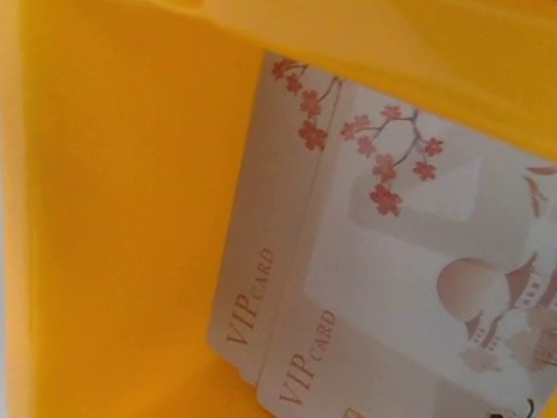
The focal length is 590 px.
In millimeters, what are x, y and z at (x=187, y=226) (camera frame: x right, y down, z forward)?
(-20, 4, 125)

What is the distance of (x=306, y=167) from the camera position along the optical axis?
12.1 cm

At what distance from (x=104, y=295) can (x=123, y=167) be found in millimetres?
27

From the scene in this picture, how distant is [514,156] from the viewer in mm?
100

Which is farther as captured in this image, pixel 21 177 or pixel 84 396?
pixel 84 396

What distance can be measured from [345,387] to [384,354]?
0.014 m

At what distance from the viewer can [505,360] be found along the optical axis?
4.30 inches

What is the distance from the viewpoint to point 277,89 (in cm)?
11.9

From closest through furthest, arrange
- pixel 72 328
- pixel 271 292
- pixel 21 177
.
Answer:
pixel 21 177 < pixel 72 328 < pixel 271 292

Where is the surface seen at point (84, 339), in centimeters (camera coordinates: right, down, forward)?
(-3.8, 2.6, 11.2)

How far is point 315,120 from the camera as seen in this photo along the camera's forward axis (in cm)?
11.7

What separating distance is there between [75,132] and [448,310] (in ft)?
0.245

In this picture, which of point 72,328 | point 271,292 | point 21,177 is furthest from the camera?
point 271,292

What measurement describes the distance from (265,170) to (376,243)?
0.028 m

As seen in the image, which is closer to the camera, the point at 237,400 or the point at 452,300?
the point at 452,300

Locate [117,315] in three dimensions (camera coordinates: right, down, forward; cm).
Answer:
(-3.3, 2.2, 11.8)

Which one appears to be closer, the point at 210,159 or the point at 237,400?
the point at 210,159

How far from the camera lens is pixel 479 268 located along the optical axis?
109 mm

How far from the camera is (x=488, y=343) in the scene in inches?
4.38

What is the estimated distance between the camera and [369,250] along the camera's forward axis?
0.119 m

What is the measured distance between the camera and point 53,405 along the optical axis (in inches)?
4.42

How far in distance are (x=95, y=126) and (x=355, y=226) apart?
5.4cm
